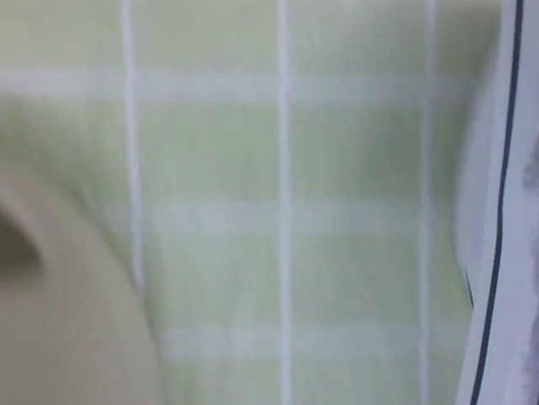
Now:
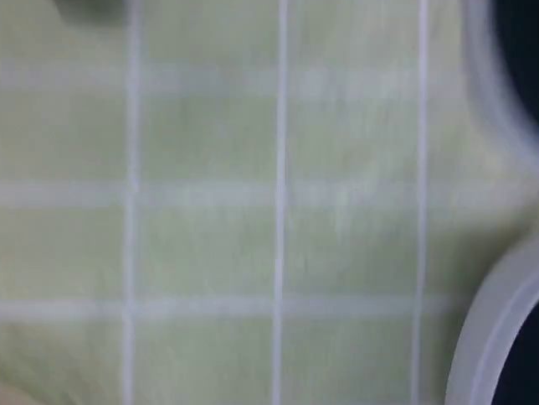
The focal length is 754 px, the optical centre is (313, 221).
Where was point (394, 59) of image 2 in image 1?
out of view
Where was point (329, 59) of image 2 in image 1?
out of view
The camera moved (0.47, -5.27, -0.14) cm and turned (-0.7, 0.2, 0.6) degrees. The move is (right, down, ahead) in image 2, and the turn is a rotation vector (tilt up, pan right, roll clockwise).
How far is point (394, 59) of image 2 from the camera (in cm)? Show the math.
In image 1: out of view, so can't triangulate
Depth by eye ≈ 24.8 cm
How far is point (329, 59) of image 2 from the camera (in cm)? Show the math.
In image 1: out of view, so can't triangulate
Depth by eye ≈ 24.5 cm
